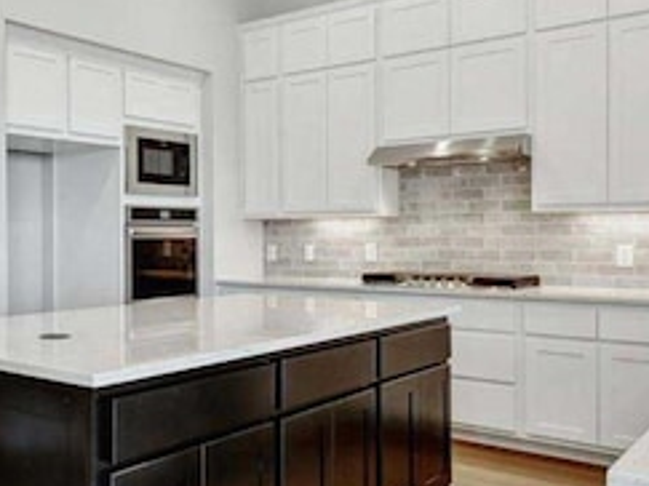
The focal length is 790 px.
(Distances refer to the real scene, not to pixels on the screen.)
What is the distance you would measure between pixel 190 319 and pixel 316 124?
9.58 ft

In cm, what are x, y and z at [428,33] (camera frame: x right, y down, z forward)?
(58, -127, 506)

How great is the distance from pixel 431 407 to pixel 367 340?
690 millimetres

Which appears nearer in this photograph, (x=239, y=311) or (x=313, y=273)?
(x=239, y=311)

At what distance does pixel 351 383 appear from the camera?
2.85 metres

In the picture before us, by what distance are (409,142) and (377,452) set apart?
8.27ft

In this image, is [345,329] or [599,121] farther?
[599,121]

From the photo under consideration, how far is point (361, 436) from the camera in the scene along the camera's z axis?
293cm

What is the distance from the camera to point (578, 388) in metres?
4.49

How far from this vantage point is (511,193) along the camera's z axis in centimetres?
524

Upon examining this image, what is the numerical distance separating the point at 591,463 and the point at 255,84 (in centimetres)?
312

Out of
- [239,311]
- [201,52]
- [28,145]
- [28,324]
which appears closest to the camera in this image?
[28,324]

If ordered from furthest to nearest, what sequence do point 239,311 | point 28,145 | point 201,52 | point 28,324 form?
1. point 201,52
2. point 28,145
3. point 239,311
4. point 28,324

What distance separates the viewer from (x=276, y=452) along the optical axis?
2443mm

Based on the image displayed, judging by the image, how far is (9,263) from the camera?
15.1 ft

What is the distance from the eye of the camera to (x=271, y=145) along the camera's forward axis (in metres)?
5.69

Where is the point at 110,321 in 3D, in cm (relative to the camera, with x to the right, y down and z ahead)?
(-73, 27, 263)

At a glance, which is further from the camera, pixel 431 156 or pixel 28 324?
pixel 431 156

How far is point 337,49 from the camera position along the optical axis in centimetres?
537

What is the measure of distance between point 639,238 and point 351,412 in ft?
8.78

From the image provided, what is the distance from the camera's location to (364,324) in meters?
2.88

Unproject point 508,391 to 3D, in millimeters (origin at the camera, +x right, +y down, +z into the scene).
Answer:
(920, 784, 4667)

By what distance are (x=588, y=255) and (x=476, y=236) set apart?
0.62 metres
